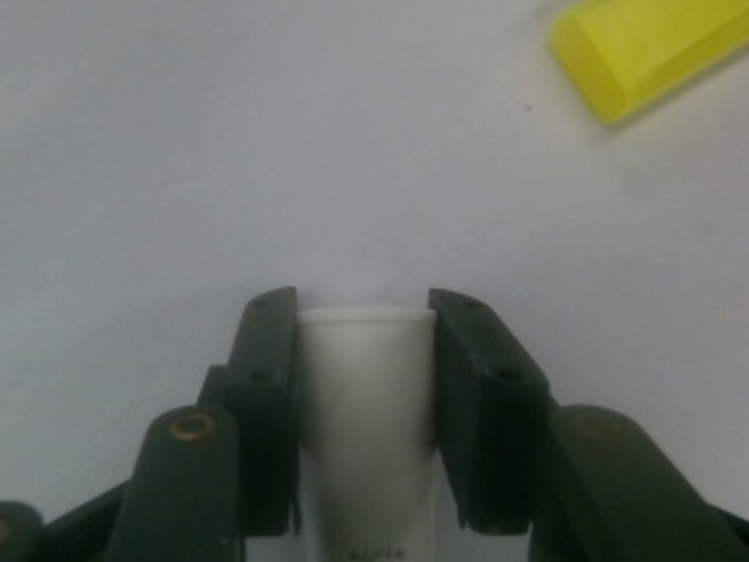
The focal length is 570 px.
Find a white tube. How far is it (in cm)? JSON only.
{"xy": [367, 435], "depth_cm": 7.3}
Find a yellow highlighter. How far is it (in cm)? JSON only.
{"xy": [635, 37], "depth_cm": 10.7}
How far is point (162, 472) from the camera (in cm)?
6.1
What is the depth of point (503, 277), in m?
0.115
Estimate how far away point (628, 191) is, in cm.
11.8
